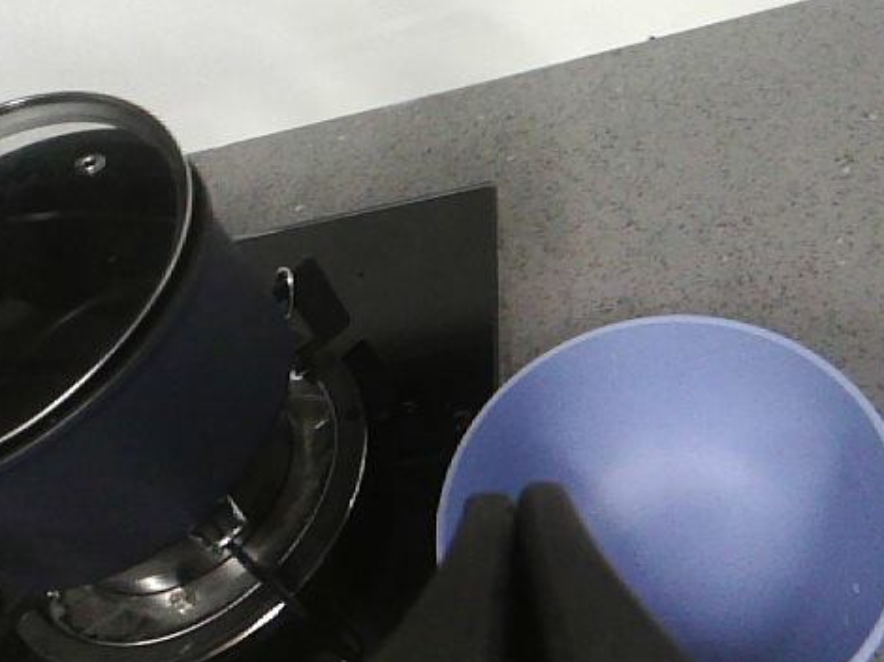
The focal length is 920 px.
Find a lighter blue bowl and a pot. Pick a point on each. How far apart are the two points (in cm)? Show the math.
Lighter blue bowl: pixel (732, 476), depth ≈ 36.2 cm
Pot: pixel (102, 363), depth ≈ 29.0 cm
Offset in the image plane ≈ 22.0 cm
Depth offset = 36.2 - 29.0 = 7.2 cm
Distance = sqrt(offset in the image plane^2 + depth offset^2) = sqrt(22.0^2 + 7.2^2) = 23.1 cm
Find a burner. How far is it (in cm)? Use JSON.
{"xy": [157, 619], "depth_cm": 39.0}
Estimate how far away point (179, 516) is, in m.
0.338
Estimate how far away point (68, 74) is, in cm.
56.9
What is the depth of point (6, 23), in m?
0.541
